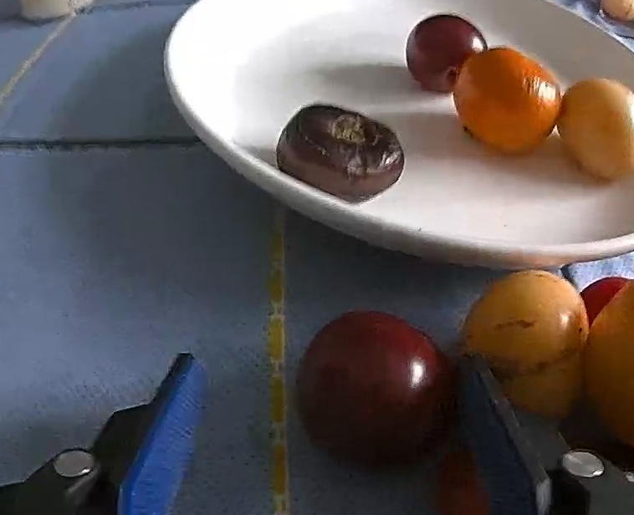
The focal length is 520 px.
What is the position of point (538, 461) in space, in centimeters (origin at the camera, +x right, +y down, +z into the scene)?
(3.7, 3.5, 7.6)

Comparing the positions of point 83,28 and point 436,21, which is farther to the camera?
point 83,28

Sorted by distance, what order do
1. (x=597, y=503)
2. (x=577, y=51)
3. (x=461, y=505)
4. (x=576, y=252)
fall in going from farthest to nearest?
1. (x=577, y=51)
2. (x=576, y=252)
3. (x=461, y=505)
4. (x=597, y=503)

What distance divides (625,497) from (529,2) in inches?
12.31

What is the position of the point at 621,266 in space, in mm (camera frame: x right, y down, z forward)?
(123, 5, 183)

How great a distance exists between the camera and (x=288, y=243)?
18.2 centimetres

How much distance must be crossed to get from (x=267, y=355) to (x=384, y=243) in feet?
0.16

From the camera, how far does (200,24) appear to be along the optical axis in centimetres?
22.4

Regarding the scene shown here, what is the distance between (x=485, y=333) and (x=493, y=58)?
12.4 centimetres

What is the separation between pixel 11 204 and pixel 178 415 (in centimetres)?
14.2

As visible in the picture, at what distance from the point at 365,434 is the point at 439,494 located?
0.090 ft

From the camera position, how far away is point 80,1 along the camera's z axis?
304 mm

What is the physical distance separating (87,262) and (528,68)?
0.19m

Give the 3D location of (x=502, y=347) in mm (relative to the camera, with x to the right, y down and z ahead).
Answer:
(45, 22, 118)

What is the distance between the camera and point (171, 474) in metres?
0.09

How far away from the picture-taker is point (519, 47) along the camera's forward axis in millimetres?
283

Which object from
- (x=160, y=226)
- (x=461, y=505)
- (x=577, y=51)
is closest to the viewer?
(x=461, y=505)

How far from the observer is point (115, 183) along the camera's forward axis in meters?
0.20

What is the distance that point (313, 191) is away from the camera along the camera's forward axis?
0.14 m

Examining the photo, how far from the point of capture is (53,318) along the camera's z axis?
6.12 inches

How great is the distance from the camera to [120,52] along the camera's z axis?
0.27 meters

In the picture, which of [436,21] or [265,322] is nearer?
[265,322]

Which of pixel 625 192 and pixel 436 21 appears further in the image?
pixel 436 21
